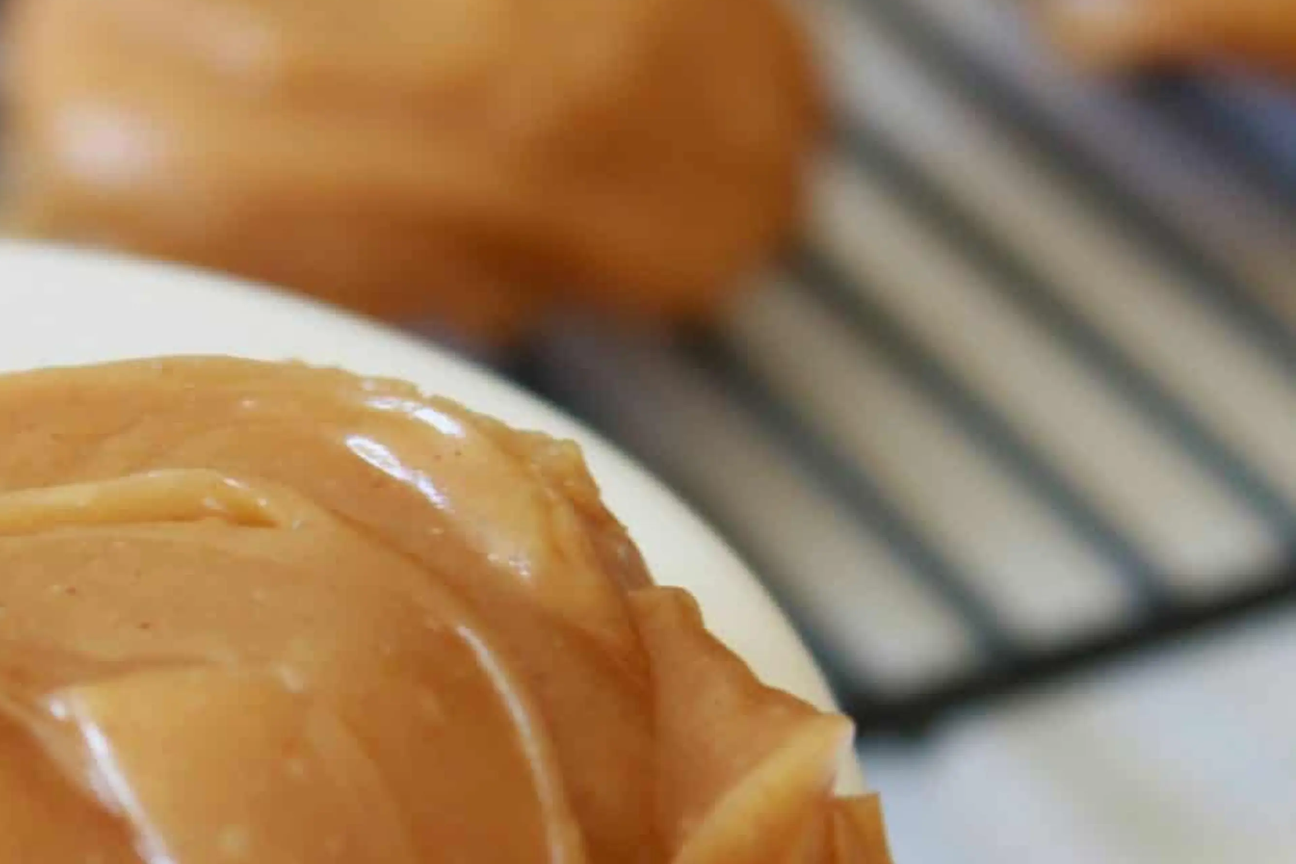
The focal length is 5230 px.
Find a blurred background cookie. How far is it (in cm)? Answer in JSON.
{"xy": [407, 57], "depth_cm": 42.8}
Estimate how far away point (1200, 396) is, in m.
0.44
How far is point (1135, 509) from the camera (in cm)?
43.0
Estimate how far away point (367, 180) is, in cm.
42.4
